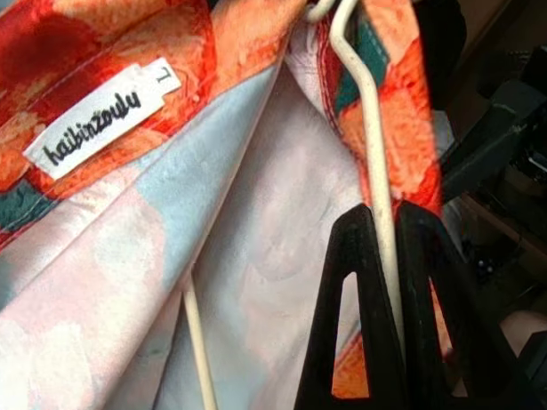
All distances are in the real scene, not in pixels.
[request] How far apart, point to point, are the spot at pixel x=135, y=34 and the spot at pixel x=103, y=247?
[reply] Estimated: 0.067 meters.
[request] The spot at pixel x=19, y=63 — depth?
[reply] 0.176 meters.
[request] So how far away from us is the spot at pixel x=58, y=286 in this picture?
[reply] Roughly 0.199 meters from the viewpoint.
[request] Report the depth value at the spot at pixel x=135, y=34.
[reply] Roughly 0.180 meters.
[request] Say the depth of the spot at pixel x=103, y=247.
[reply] Close to 0.193 meters.
